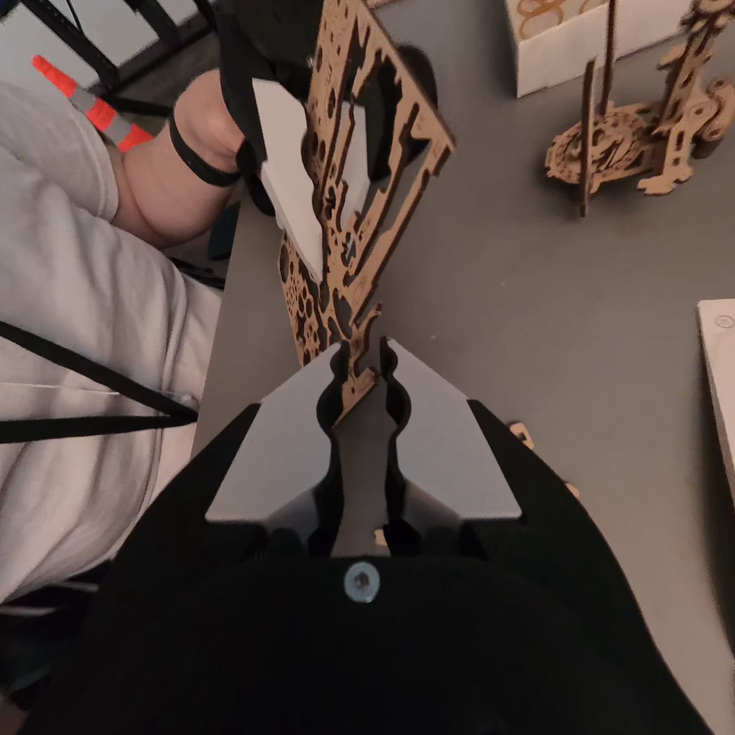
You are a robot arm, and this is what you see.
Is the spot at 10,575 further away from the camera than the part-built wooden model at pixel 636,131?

Yes

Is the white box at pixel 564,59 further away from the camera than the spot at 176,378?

No

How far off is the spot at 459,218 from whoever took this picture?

The range from the camera to the spot at 459,218 is 21.6 centimetres.

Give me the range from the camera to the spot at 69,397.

The depth of the spot at 69,397 is 23.7 centimetres.

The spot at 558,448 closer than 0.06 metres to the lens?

No

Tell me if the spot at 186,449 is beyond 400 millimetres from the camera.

No

